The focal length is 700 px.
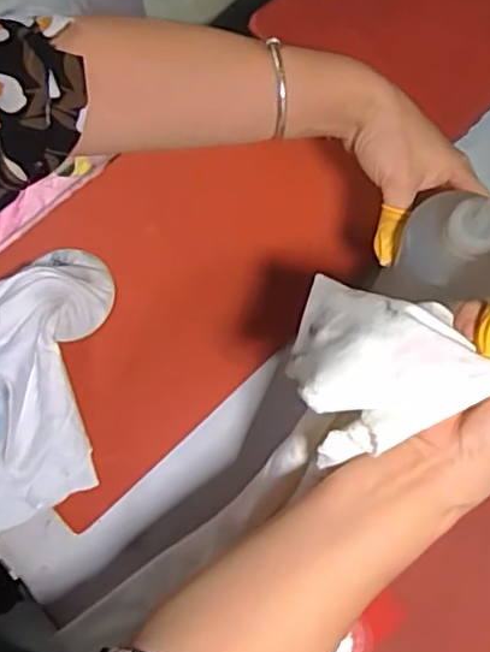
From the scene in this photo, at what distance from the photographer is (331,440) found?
348mm

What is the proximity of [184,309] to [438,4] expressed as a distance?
1.158 ft

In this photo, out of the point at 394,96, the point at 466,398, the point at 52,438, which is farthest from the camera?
the point at 52,438

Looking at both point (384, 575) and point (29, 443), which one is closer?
point (384, 575)

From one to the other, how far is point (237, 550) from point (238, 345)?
225mm

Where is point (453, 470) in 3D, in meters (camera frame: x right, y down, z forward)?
(0.099, 0.069, 0.333)

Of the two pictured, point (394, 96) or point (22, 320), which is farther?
point (22, 320)

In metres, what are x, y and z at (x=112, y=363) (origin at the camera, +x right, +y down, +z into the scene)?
(-0.104, 0.030, 0.549)

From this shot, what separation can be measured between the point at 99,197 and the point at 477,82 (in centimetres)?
33.6

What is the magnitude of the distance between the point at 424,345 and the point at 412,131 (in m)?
0.179

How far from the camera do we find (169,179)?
0.586 meters

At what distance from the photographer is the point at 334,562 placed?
33.0cm

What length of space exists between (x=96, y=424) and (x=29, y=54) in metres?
0.266

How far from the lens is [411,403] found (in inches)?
12.75

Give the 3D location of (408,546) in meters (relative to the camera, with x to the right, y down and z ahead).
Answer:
(0.077, 0.105, 0.331)

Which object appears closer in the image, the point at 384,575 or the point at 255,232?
the point at 384,575

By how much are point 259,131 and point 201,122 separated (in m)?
0.038

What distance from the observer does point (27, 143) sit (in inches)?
14.78

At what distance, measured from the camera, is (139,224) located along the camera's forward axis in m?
0.582

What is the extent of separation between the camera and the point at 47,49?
0.382 meters

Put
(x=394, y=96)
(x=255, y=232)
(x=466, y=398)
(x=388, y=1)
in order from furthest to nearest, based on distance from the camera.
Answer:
(x=388, y=1) > (x=255, y=232) > (x=394, y=96) > (x=466, y=398)

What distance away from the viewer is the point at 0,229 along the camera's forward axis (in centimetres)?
59.1

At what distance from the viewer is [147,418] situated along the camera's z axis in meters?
0.530
